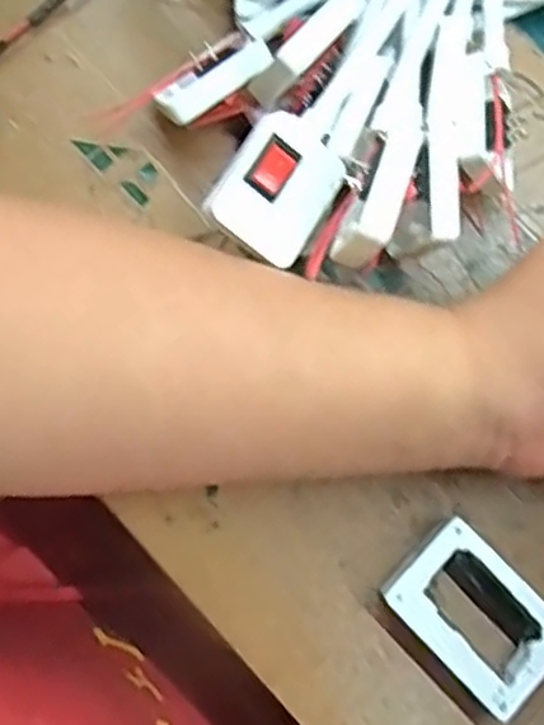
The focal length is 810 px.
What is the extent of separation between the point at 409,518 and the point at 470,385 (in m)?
0.080

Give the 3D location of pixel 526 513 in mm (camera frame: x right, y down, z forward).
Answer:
(96, 55, 319)

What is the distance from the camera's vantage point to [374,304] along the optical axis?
0.272 meters

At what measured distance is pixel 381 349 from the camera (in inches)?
10.31

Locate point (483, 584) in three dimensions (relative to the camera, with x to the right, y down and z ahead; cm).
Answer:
(7.6, 7.8, 30.8)

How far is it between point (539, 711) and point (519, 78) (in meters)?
0.246

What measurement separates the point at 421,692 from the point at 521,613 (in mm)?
47

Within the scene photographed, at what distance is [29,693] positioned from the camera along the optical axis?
0.317 metres

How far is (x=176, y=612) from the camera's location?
42.7 cm

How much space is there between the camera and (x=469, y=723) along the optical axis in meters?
0.316

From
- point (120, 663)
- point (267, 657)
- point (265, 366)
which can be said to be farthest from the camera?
point (120, 663)

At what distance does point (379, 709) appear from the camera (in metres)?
0.316

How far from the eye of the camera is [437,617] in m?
0.303

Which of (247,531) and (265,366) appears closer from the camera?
(265,366)

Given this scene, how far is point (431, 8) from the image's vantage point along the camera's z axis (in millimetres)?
301

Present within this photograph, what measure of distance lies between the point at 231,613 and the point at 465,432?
0.375 ft

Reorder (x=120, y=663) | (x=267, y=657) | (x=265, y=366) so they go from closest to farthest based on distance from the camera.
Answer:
1. (x=265, y=366)
2. (x=267, y=657)
3. (x=120, y=663)

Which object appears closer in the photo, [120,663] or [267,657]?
[267,657]

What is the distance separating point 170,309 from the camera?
0.258m

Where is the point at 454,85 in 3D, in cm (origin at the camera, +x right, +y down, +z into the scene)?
(7.0, -10.6, 30.0)

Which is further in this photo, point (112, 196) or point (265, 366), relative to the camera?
point (112, 196)

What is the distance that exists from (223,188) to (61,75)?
11.0cm

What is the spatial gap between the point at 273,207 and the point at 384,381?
75 millimetres
